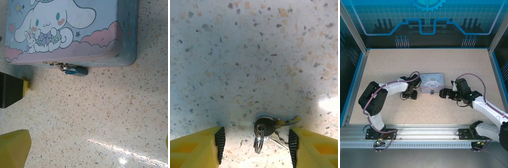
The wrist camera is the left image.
1. What's the distance between the gripper's fingertips and the pale blue cartoon tin seen at (x=70, y=28)? [centimetres]
10
2. Determine the left-right offset of the padlock seen at (x=73, y=70) from the fingertips. [centimetres] Use signs: + is left.
+3
3. How far past the fingertips, in the pointing direction, is the padlock seen at (x=73, y=70)? [centimetres]
11
